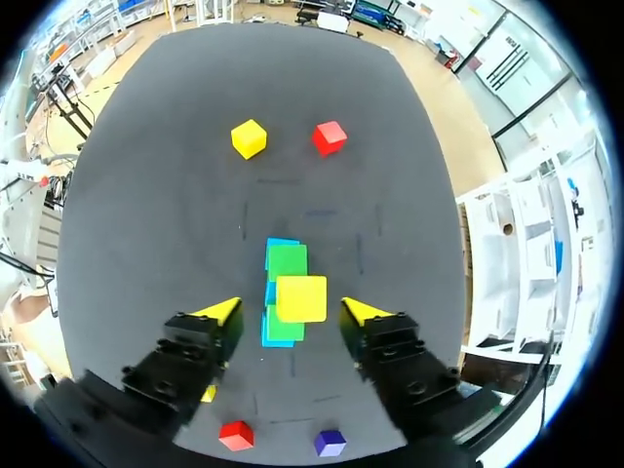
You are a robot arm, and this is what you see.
If a photographer sorted just the yellow cube at (302, 294) and the red cube at (330, 136) into near and far layers, would the red cube at (330, 136) go in the foreground or the background? -> The background
Consider two claims. First: the red cube at (330, 136) is farther from the lens than the yellow cube at (302, 294). Second: the yellow cube at (302, 294) is farther from the lens than the red cube at (330, 136). Which one is correct, the second claim or the first claim? -> The first claim
Cutting away the image from the top down, is the yellow cube at (302, 294) gone before the red cube at (330, 136)? -> No
